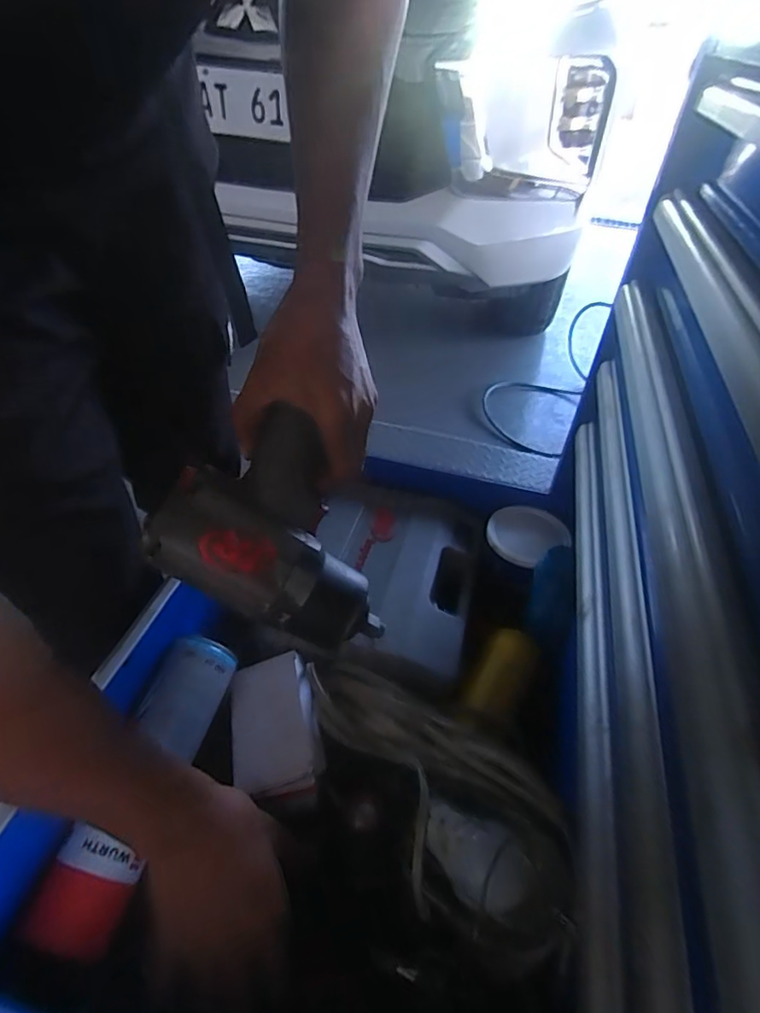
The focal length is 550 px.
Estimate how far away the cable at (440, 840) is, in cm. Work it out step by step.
Edge pixels: (312, 665), (530, 974)
Physical size ≈ 32.6 cm
Apparent size = √((530 - 312)² + (974 - 665)²) = 378 px
Depth = focal length × physical size / apparent size = 550 × 32.6 / 378 = 47.4 cm
